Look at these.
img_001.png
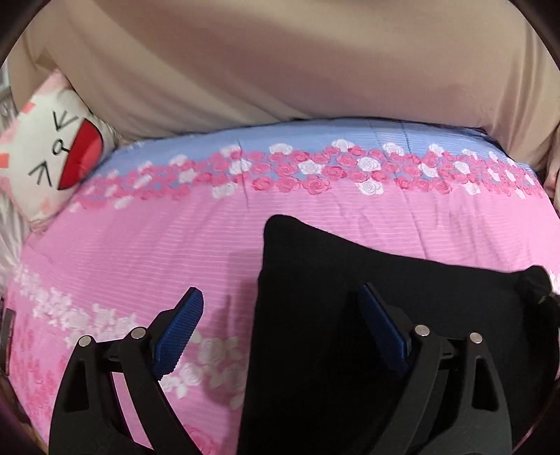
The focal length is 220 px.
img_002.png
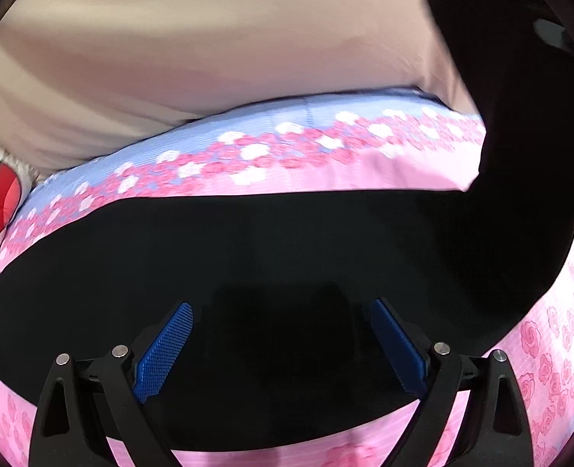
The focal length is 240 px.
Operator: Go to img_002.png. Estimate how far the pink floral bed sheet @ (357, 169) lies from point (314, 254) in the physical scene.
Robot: Taking depth into account, point (314, 254) and the pink floral bed sheet @ (357, 169) are 146 millimetres apart.
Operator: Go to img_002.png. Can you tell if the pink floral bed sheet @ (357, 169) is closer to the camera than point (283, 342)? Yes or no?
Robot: no
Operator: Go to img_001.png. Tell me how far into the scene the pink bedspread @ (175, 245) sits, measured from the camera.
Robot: In camera coordinates, the pink bedspread @ (175, 245) has a depth of 225 millimetres.
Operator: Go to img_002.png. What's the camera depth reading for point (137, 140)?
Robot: Point (137, 140) has a depth from the camera of 361 millimetres.
